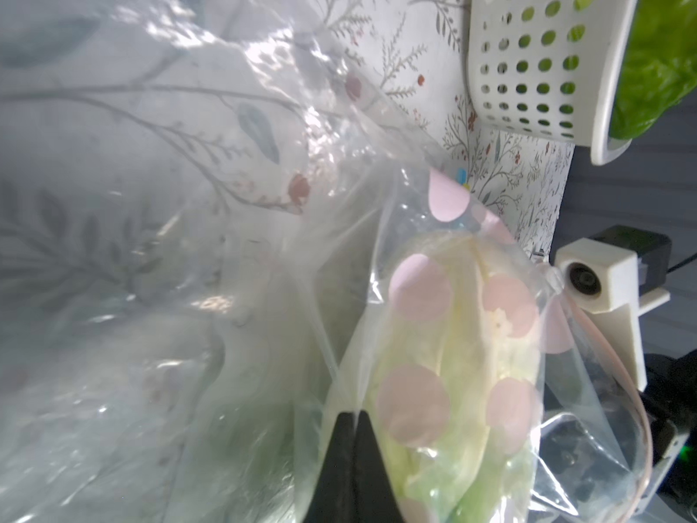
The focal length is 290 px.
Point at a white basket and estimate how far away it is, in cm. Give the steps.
Location: (541, 75)
Edges: (468, 76), (617, 82)
Size in pixels = sqrt((617 - 468)^2 + (82 - 76)^2) = 149 px
Physical size: about 8.4 cm
Distance = focal length * physical size / size in pixels = 290 * 8.4 / 149 = 16.3 cm
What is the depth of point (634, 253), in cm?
14.5
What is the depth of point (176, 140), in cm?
9.1
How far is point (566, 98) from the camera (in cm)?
16.2
